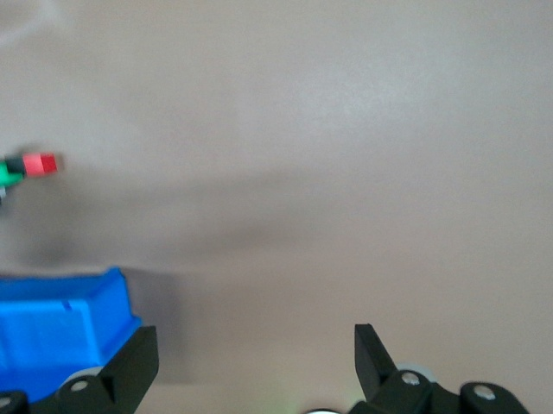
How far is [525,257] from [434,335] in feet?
0.739

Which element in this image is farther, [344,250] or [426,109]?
[344,250]

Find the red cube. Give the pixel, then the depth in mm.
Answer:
(41, 165), 623 mm

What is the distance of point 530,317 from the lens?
2.097ft

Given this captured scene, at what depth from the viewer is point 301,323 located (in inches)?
26.93

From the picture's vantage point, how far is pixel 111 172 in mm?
648

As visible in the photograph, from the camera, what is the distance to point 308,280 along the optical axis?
26.07 inches

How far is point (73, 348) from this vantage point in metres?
0.737

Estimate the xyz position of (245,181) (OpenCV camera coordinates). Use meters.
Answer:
(-0.062, -0.050, 0.629)

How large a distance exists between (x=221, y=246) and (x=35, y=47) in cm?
50.0

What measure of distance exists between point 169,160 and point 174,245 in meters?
0.169

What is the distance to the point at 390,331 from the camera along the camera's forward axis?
671 millimetres

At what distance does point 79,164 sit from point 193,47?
1.046 ft

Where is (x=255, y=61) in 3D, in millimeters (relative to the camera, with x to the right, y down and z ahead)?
(-41, -256, 580)

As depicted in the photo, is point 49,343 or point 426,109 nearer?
point 426,109

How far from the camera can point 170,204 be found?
2.140ft

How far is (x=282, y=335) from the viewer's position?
0.695 metres

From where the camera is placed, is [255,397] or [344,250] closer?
[344,250]
